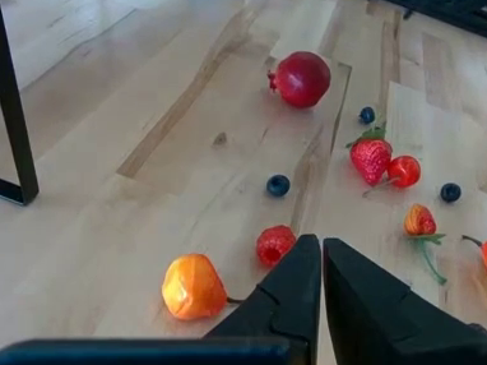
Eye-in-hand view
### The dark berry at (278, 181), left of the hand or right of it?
Hmm, left.

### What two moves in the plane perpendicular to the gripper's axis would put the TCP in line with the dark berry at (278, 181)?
The gripper should go 1.5 centimetres to the left and 4.5 centimetres down.

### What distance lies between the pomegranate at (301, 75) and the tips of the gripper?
roughly 26.8 centimetres

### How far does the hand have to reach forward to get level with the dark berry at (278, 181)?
Estimated 17.8 centimetres.

